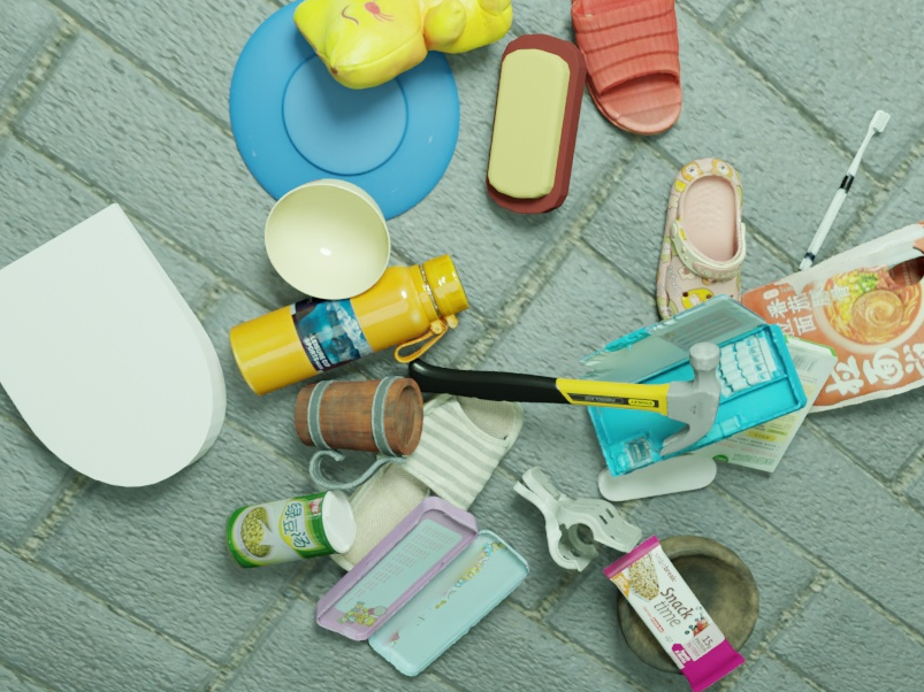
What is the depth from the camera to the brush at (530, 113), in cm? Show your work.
Edges: (548, 35), (522, 213)
True span across the line of sight ≈ 17.8 cm
Span in pixels = √((548 − 522)² + (213 − 35)²) = 180 px
Focal length ≈ 1060 px
Depth = focal length × true span ÷ span in pixels = 1060 × 17.8 ÷ 180 = 104.8 cm
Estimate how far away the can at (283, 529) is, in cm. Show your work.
Edges: (227, 539), (354, 519)
True span across the line of sight ≈ 13.5 cm
Span in pixels = √((354 − 227)² + (539 − 519)²) = 129 px
Depth = focal length × true span ÷ span in pixels = 1060 × 13.5 ÷ 129 = 110.9 cm
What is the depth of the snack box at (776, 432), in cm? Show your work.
Edges: (826, 347), (731, 464)
True span across the line of sight ≈ 16.4 cm
Span in pixels = √((826 − 731)² + (464 − 347)²) = 151 px
Depth = focal length × true span ÷ span in pixels = 1060 × 16.4 ÷ 151 = 115.1 cm
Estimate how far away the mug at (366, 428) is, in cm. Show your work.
Edges: (295, 427), (422, 427)
True span across the line of sight ≈ 13.0 cm
Span in pixels = 422 − 295 = 127 px
Depth = focal length × true span ÷ span in pixels = 1060 × 13.0 ÷ 127 = 108.5 cm
